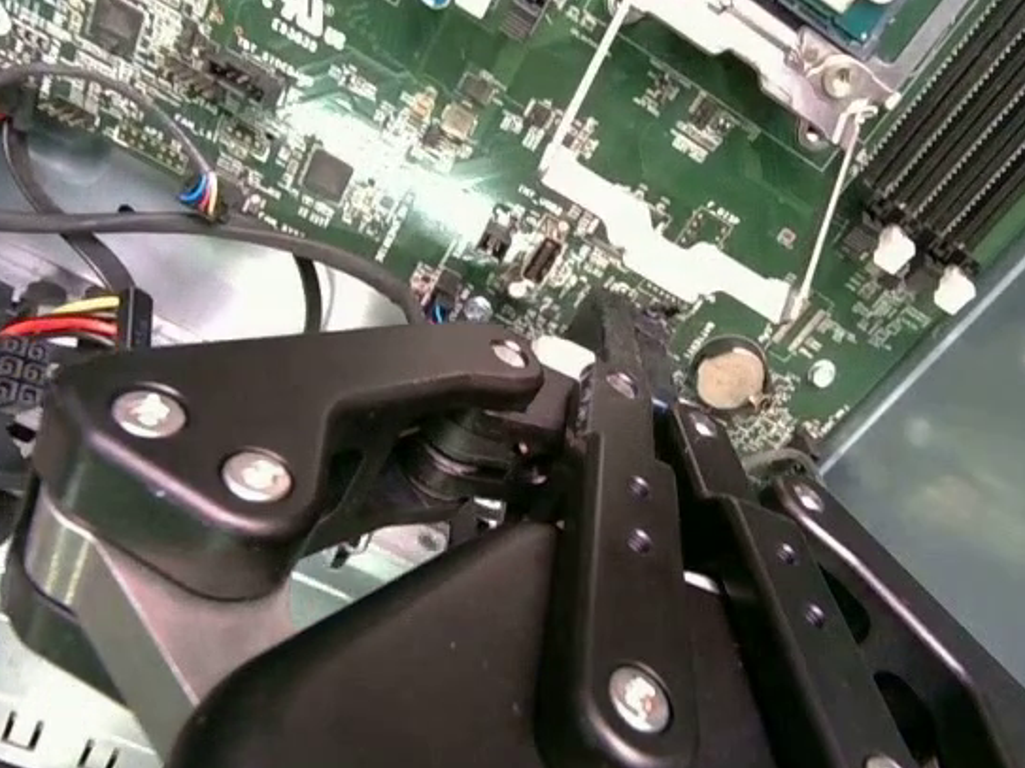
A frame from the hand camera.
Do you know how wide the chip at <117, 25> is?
1.2 cm

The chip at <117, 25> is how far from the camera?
17.7 cm

